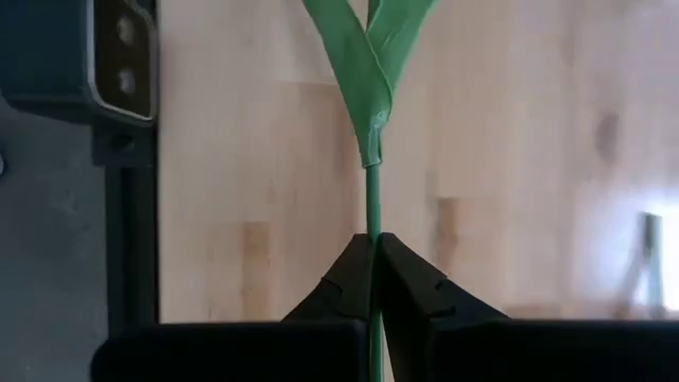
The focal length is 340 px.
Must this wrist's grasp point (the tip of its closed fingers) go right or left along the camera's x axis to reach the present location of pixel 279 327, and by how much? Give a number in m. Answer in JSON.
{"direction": "left", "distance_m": 0.017}

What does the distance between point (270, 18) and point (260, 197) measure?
0.281ft

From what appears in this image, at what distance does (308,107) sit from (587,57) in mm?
166

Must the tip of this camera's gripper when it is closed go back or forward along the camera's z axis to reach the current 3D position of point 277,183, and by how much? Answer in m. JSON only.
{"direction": "forward", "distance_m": 0.059}

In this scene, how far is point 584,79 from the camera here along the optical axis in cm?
19.9

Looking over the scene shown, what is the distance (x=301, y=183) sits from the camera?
0.560 feet

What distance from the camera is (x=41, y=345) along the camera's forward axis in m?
0.15

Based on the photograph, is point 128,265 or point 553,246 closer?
point 128,265

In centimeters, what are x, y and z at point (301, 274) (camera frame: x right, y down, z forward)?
(-2.2, 4.2, 17.4)

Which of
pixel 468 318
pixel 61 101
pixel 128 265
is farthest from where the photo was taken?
pixel 128 265

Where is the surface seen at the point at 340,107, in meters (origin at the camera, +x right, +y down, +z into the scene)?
(-0.003, -0.042, 0.172)

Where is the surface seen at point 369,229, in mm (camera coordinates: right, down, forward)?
(7, 12, 105)

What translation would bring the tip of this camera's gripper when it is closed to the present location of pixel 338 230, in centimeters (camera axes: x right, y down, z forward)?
(-1.4, 0.2, 6.7)

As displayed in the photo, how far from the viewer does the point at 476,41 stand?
184 millimetres

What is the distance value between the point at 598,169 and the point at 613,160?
0.48 inches

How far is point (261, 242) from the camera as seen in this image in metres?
0.17

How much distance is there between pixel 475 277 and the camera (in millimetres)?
194

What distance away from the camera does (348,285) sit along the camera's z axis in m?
0.07

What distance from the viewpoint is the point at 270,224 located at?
16.9 cm

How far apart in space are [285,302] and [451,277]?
91 millimetres

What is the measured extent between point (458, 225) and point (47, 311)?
20.2cm

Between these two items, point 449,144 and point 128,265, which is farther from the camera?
point 449,144

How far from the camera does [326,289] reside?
0.07 m

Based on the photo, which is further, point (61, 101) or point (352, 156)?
point (352, 156)

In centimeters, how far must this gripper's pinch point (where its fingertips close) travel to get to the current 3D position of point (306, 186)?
7.2

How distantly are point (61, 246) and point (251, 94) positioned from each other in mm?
108

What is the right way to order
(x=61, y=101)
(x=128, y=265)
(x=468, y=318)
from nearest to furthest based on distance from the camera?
(x=468, y=318) < (x=61, y=101) < (x=128, y=265)
